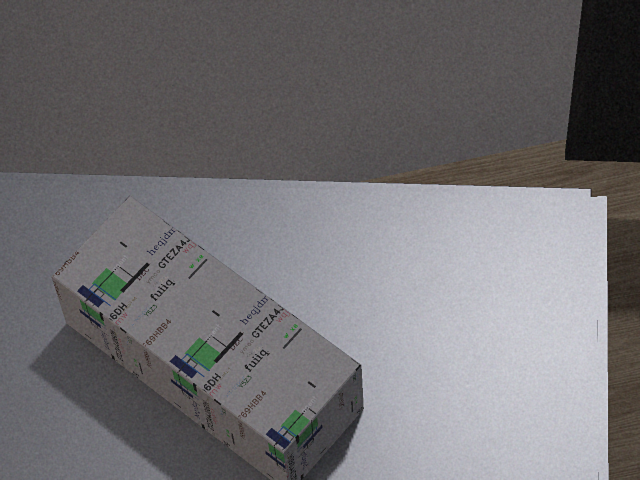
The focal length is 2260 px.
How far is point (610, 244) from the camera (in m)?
1.949
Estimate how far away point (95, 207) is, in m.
1.609
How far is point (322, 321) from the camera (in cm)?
156.0
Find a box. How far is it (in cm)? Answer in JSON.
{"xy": [210, 342], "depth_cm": 147.4}
